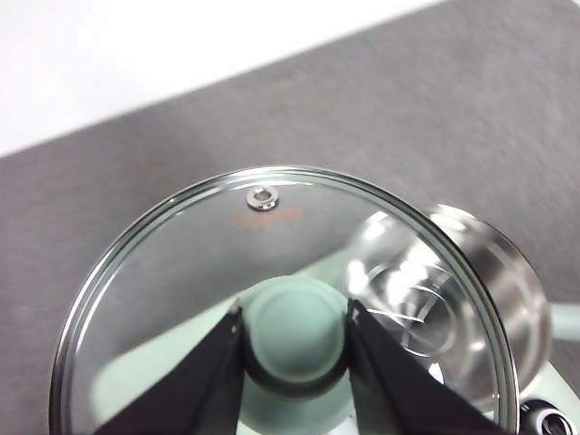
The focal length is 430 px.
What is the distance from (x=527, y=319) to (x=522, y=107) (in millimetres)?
406

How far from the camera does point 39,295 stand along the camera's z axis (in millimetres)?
438

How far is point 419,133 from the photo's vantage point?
575mm

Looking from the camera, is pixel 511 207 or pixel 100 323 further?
pixel 511 207

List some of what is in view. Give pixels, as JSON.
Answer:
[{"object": "clear glass lid", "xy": [177, 290]}]

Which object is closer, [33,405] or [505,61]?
[33,405]

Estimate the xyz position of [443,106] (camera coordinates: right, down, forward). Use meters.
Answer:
(0.217, -0.157, 0.602)

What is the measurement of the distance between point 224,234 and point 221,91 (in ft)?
1.474

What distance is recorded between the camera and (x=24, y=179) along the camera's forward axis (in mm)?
504

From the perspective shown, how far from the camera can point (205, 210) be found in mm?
178

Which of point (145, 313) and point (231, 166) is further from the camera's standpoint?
point (231, 166)

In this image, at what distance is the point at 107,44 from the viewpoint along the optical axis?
0.474m

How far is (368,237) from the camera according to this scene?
189 mm

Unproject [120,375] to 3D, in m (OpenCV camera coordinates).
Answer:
(-0.060, 0.056, 0.153)

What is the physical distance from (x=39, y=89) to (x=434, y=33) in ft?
1.856

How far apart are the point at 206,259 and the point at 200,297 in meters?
0.016

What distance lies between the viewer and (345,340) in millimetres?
112

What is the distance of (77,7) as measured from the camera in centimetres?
42.4
